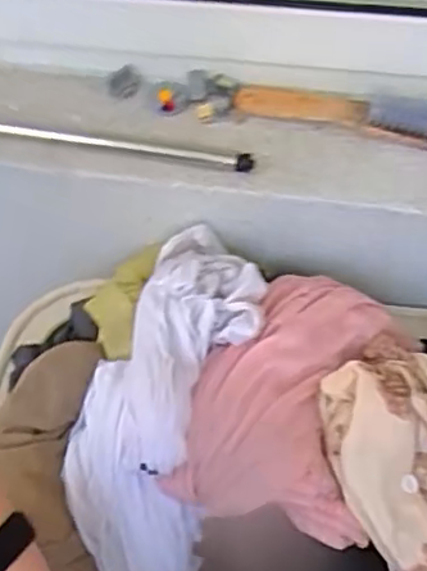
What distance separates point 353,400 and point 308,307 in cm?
8.8

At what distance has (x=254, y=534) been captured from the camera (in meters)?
0.637

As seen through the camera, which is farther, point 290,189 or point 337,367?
point 290,189

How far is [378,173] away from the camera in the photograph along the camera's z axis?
27.07 inches

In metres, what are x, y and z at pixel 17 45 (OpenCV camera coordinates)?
(-0.204, -0.250, 0.747)

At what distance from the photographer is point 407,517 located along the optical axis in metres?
0.569

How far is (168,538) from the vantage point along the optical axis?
612 millimetres

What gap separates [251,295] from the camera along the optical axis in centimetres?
64.4

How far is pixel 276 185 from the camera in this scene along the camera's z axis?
2.259 feet

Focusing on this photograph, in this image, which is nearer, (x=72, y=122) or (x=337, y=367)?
(x=337, y=367)

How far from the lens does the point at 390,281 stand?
0.760 m

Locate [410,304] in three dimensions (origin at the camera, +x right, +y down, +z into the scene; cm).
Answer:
(20.7, 2.0, 77.3)

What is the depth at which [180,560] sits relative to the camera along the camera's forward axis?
0.618 metres

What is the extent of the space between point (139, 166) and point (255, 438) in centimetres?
28.6

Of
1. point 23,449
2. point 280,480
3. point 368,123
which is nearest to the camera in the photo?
point 280,480

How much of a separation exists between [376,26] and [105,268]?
387mm

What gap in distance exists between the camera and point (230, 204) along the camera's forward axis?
707 mm

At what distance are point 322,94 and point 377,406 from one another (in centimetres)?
32.1

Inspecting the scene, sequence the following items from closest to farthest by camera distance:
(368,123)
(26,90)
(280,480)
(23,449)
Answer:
(280,480)
(23,449)
(368,123)
(26,90)

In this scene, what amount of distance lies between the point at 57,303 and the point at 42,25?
0.284 metres

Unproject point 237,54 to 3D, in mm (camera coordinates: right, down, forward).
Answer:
(24, -228, 715)

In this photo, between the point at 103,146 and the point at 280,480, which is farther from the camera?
the point at 103,146

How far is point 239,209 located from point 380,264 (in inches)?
6.11
